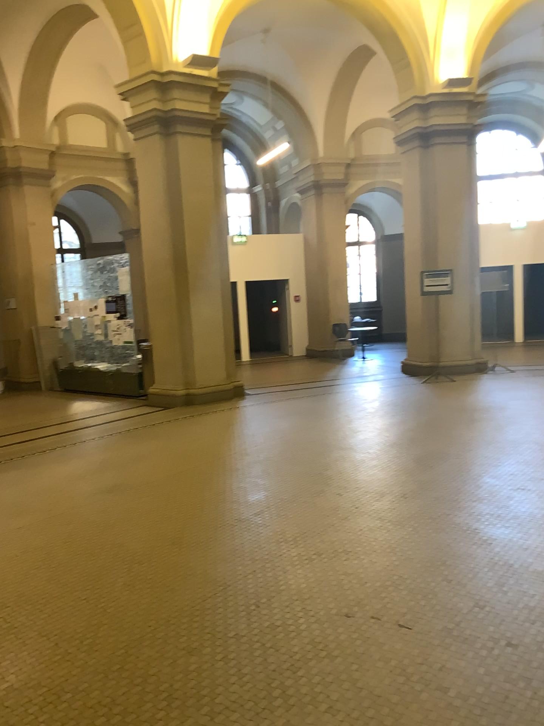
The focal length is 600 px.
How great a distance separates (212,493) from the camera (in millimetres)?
4699

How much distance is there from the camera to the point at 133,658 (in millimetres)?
2619

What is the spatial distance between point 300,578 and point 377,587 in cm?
41

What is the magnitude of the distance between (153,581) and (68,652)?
2.22 ft

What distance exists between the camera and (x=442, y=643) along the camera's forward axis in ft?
8.51

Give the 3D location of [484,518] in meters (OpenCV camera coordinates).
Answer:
(1.39, 1.06, 3.90)

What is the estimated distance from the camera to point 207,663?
8.39 feet

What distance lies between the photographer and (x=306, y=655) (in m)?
2.57

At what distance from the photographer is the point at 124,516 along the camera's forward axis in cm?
430

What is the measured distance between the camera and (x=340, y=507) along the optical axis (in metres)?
4.27

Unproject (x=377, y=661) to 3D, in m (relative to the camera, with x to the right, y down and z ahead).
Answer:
(0.44, 1.27, 2.51)

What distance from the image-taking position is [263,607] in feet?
9.78

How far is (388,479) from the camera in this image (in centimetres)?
479

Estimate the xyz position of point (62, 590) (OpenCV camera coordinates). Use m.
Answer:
(-1.13, 1.27, 3.27)
